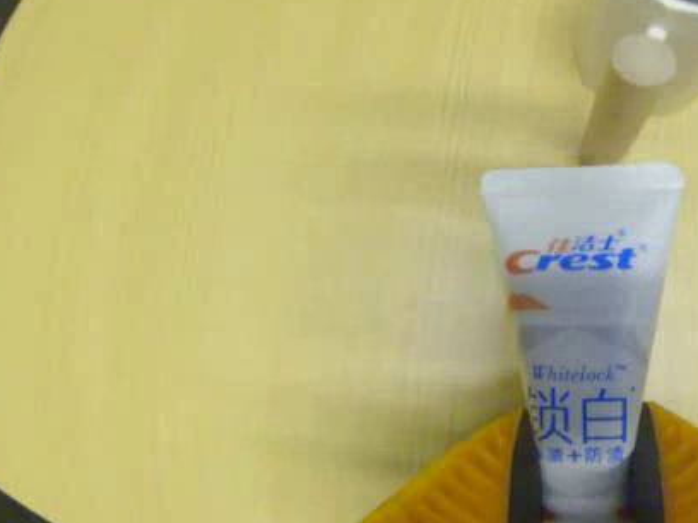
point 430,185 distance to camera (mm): 251
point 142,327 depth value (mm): 272
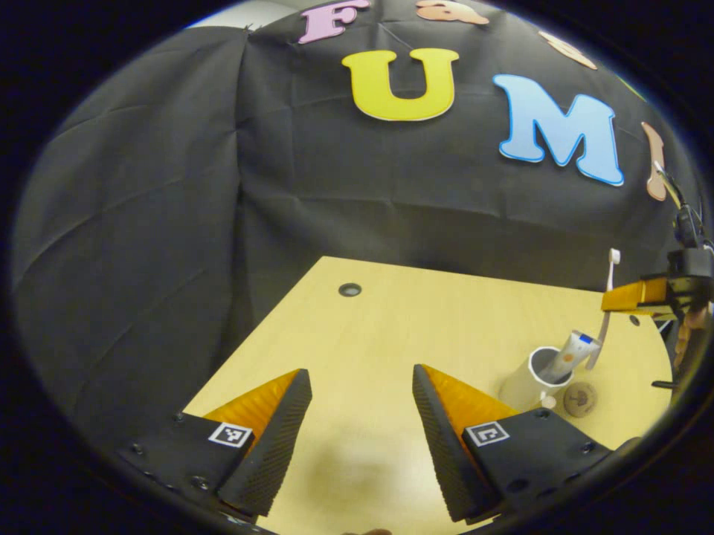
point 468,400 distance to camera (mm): 89
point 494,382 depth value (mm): 309
